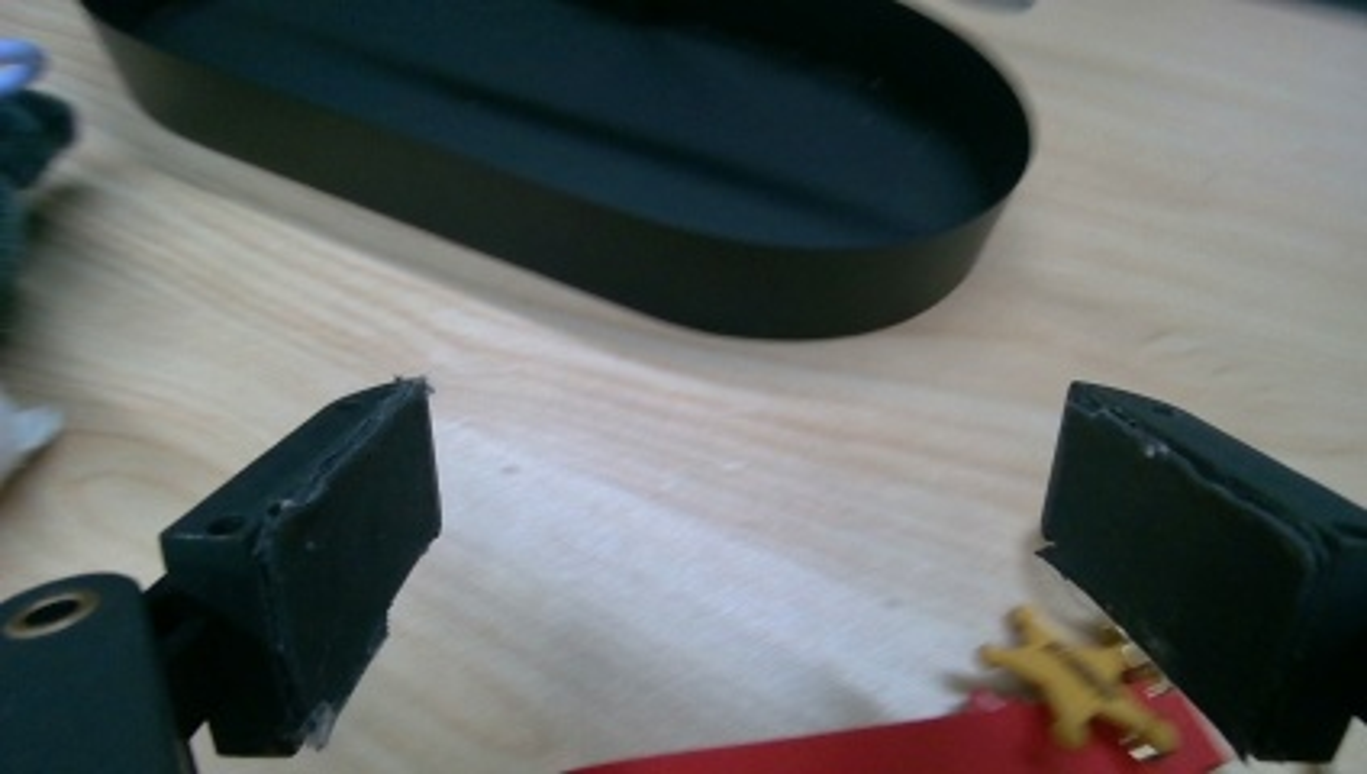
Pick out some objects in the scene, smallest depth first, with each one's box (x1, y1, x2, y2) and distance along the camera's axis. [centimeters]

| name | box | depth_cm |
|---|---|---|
| yellow star-shaped toy | [980, 606, 1180, 755] | 11.6 |
| black oval tray | [84, 0, 1028, 339] | 21.9 |

